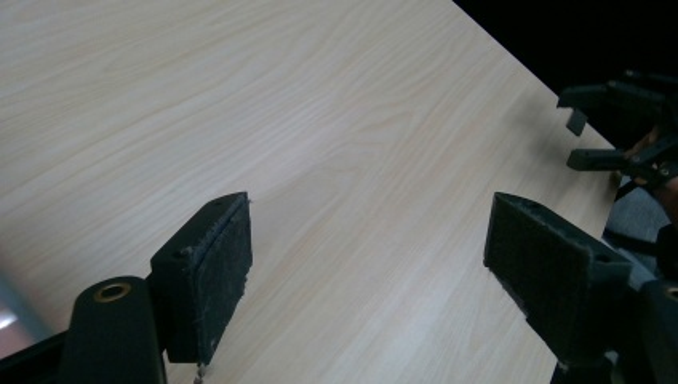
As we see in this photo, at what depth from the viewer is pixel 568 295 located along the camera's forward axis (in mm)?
69

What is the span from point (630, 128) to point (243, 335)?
41.2 cm

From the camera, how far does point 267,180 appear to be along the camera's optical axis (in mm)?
270

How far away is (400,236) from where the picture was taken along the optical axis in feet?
0.94

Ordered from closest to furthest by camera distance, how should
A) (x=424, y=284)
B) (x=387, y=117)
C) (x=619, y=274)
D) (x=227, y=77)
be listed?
(x=619, y=274) → (x=424, y=284) → (x=227, y=77) → (x=387, y=117)

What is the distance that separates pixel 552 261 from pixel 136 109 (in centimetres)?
28.2

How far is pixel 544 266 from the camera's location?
76 millimetres

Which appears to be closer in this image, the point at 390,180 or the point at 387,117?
the point at 390,180

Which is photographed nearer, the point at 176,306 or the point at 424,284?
the point at 176,306

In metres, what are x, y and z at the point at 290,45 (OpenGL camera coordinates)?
(-0.046, 0.143, -0.340)

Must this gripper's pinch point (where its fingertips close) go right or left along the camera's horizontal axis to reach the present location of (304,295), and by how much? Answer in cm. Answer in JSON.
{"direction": "left", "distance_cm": 3.3}

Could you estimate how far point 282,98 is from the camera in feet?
1.01

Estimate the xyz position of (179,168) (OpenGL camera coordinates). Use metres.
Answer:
(-0.115, 0.016, -0.251)

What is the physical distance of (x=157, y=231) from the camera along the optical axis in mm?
229

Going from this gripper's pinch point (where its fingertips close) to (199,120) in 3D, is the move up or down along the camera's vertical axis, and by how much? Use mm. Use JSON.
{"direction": "up", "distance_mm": 62}

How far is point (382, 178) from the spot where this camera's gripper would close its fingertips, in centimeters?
19.8

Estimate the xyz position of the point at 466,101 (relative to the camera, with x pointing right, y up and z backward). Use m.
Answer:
(0.146, 0.102, -0.393)

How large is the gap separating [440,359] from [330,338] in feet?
0.28

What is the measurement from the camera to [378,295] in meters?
0.26

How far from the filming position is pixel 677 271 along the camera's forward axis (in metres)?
0.38

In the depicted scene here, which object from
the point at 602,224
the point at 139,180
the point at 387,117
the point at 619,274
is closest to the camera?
the point at 619,274

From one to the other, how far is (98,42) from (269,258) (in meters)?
0.22

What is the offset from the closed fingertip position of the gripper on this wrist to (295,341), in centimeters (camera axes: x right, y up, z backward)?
(-3.8, -9.2, -11.3)

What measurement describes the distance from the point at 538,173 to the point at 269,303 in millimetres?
319

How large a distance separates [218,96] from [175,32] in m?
0.07

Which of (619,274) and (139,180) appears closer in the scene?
(619,274)

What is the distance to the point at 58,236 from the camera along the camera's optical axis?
210 millimetres
